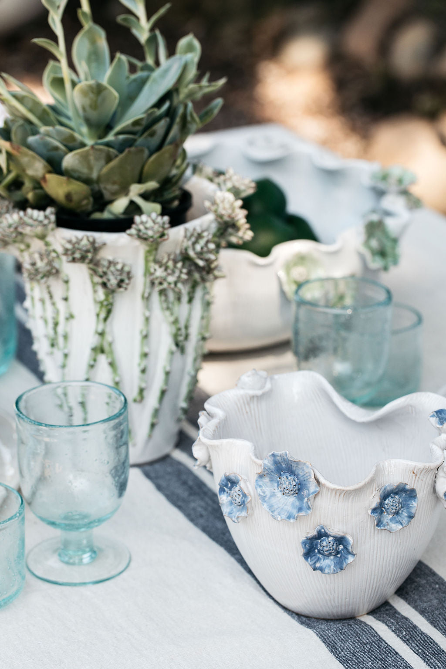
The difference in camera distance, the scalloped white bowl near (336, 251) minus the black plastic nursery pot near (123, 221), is 7.9 in.
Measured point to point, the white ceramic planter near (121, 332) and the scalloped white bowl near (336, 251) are 11.0 in apart.
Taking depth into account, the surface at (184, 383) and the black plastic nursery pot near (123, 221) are 6.5 in apart.
